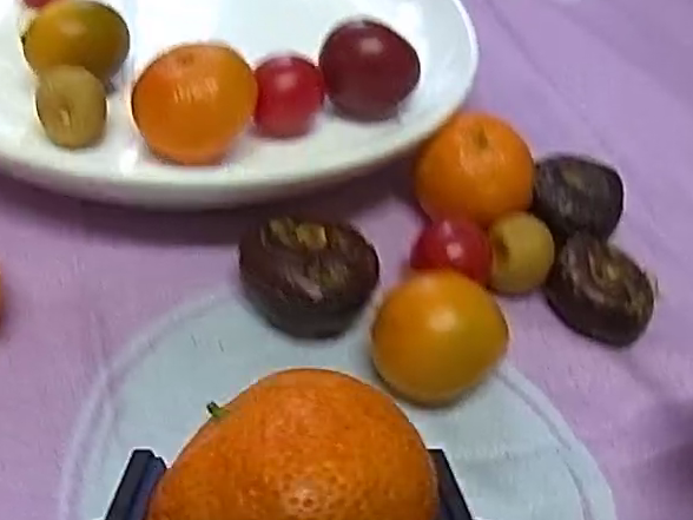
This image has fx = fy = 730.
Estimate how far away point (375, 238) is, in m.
0.26
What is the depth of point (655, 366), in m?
0.24
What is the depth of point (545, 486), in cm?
20.2
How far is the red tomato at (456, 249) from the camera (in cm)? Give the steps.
Real size ≈ 2.6 cm
Endpoints: (415, 240), (491, 257)
Apparent size = √((491 - 415)² + (257 - 240)²) = 78 px
Distance = focal length · real size / apparent size = 730 · 2.6 / 78 = 24.3 cm
